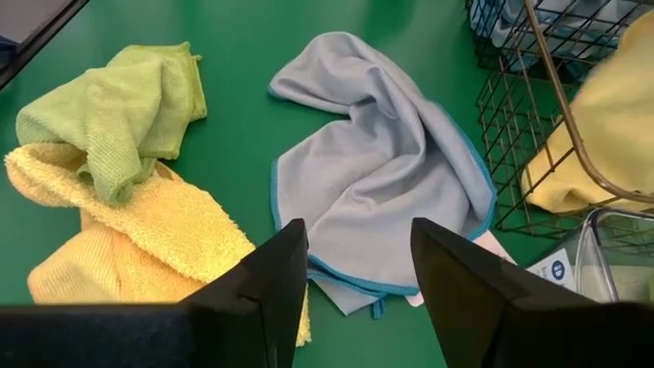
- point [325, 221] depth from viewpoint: 27 centimetres
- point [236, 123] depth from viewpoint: 33 centimetres
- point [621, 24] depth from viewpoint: 35 centimetres
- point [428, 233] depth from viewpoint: 9 centimetres
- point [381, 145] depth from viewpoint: 31 centimetres
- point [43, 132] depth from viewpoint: 22 centimetres
